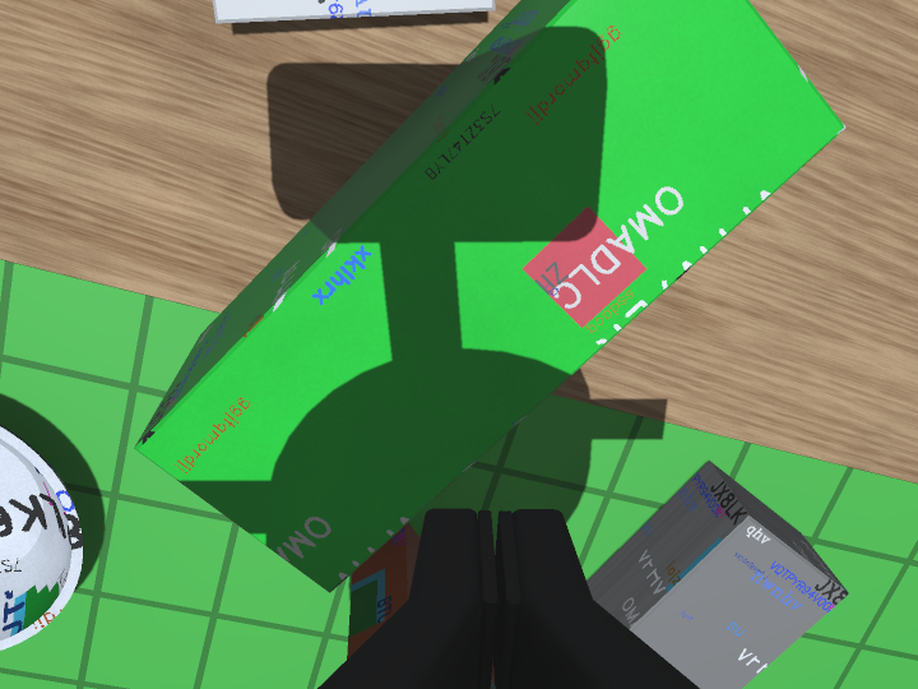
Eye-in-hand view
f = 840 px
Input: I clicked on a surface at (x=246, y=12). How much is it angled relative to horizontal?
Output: ~2°
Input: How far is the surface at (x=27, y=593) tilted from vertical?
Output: ~41°
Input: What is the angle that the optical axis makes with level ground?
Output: ~68°
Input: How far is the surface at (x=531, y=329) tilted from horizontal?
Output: ~0°
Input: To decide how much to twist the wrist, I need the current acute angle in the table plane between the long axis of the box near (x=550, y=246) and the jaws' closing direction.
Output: ~46°
